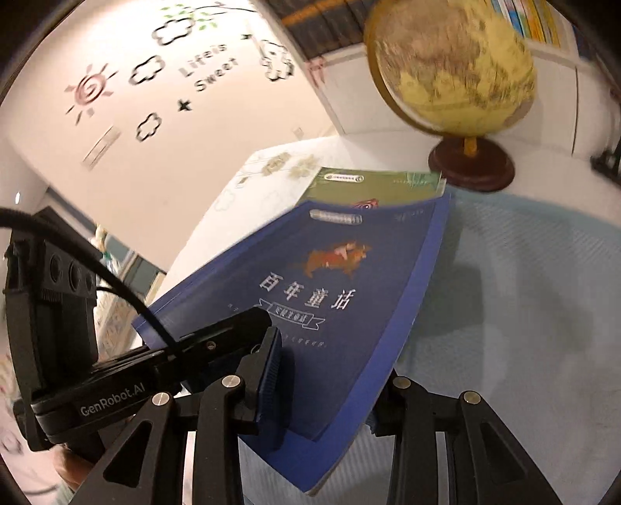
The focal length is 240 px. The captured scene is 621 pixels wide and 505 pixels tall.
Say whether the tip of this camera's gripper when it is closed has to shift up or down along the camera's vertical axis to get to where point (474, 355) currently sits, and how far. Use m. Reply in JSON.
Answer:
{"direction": "down", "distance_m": 0.034}

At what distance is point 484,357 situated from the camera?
0.526ft

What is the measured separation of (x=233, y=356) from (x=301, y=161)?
1.536ft

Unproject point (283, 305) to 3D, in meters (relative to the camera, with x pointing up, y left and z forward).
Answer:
(-0.020, 0.020, 0.154)

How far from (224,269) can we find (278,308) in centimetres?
6.7

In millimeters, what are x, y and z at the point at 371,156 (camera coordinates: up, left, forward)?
(214, -106, 388)

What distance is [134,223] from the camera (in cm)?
101.1

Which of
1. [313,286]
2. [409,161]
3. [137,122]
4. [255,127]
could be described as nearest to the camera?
[313,286]

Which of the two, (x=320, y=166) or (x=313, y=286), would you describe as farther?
(x=320, y=166)

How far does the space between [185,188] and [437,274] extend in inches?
54.11

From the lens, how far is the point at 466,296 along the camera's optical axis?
19.5 centimetres

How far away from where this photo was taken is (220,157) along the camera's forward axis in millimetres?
1280

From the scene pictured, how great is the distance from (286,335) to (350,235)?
0.326ft

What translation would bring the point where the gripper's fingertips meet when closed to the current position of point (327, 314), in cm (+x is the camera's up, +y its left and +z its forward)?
(1.3, -0.7, 0.8)

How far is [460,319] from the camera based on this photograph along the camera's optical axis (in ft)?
0.62

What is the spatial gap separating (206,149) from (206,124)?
0.557 feet

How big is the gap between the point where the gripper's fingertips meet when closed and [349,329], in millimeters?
21

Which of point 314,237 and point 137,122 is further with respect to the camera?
point 137,122

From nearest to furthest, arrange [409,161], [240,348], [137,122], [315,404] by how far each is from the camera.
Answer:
1. [315,404]
2. [240,348]
3. [409,161]
4. [137,122]

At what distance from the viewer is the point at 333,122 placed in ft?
1.40

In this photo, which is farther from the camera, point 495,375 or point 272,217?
point 272,217

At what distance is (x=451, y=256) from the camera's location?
221mm

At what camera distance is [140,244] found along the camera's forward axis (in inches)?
42.09

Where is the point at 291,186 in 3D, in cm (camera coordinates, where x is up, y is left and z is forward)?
(17.4, 4.4, 45.0)

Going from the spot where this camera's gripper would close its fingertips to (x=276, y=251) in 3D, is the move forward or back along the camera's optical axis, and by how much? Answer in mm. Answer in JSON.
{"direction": "forward", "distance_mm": 73}

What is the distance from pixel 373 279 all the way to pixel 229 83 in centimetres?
170.8

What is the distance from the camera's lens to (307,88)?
161.5cm
